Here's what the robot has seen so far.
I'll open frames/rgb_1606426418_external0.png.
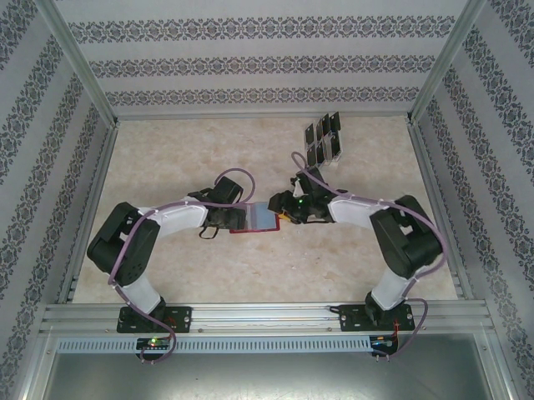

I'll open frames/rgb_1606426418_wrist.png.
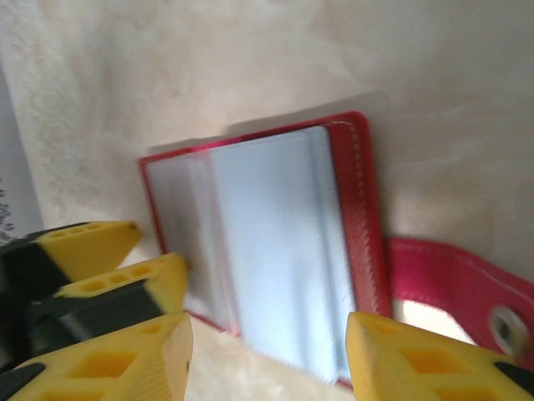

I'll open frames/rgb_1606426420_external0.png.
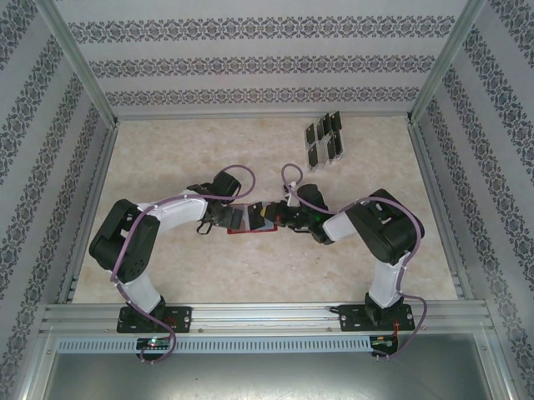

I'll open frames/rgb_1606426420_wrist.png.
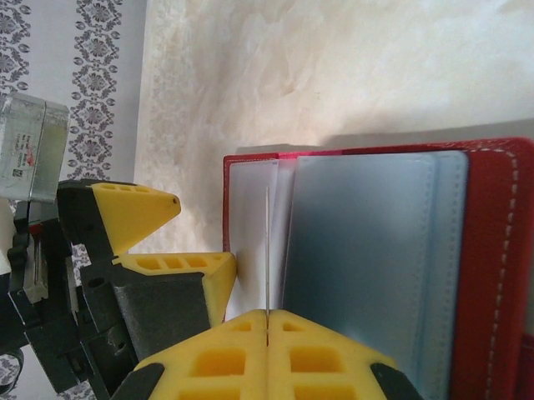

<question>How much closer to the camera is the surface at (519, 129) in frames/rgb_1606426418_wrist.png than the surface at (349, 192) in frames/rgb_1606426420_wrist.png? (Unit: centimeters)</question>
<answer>2.4 cm</answer>
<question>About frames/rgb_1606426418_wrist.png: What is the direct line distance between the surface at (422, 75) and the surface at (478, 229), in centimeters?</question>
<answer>4.5 cm</answer>
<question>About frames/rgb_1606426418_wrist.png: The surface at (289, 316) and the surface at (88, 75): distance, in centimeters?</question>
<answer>24.5 cm</answer>
